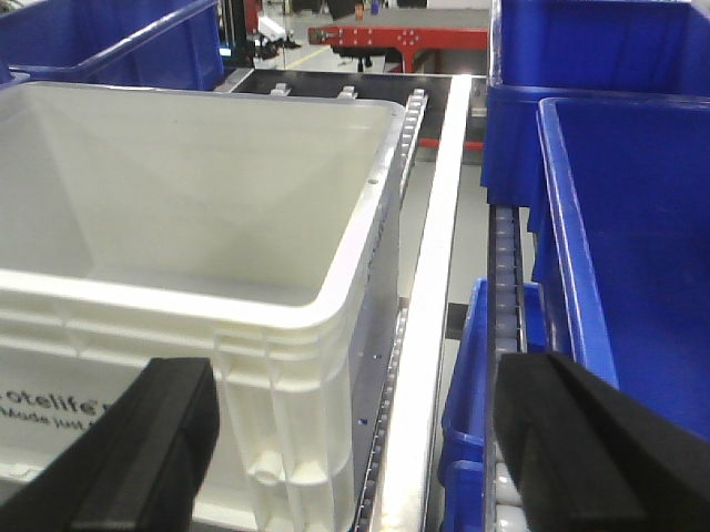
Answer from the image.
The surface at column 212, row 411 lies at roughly 110 millimeters from the camera.
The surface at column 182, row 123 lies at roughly 526 millimeters from the camera.
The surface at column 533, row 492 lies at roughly 92 millimeters from the camera.
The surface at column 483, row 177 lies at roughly 729 millimeters from the camera.
